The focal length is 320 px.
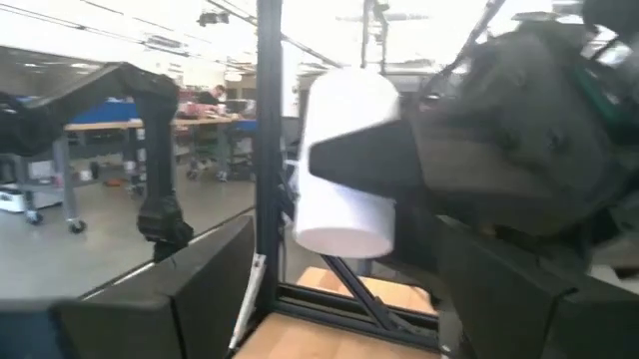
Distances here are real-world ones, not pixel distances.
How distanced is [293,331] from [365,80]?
1.537ft

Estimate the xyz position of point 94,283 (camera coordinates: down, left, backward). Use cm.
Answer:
(67.9, 145.2, -209.3)

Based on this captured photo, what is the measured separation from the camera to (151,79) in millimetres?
596

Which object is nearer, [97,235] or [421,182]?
[421,182]

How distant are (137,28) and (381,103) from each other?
448.4cm

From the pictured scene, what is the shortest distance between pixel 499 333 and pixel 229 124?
14.451 ft

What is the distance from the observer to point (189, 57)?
4077 millimetres

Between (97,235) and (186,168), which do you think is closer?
(97,235)

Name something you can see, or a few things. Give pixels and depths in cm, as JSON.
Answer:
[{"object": "bottle", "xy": [346, 211], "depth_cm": 12.5}]

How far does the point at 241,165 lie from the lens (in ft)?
14.302

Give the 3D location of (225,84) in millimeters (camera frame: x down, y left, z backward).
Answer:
(-1261, 1227, -4301)

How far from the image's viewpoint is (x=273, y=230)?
536 mm

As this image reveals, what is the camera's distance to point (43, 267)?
2.254 metres

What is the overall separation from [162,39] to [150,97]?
394.1 centimetres

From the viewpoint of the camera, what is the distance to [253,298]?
1.757 feet

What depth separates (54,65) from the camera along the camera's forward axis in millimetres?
3277

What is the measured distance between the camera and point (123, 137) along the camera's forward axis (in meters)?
3.548

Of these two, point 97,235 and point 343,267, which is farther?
point 97,235
